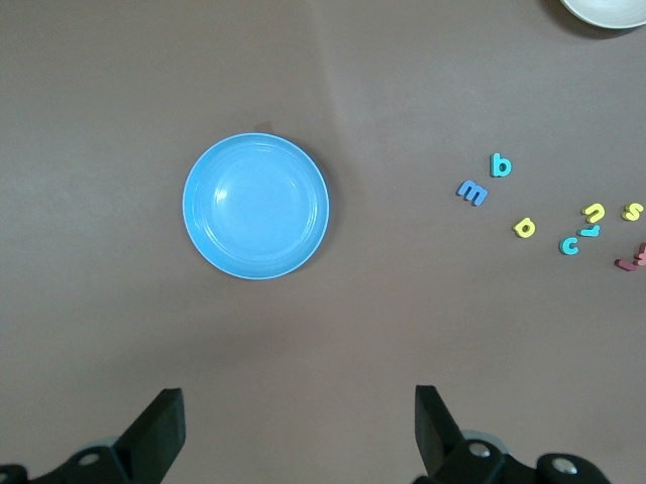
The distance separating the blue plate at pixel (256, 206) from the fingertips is 41 centimeters.
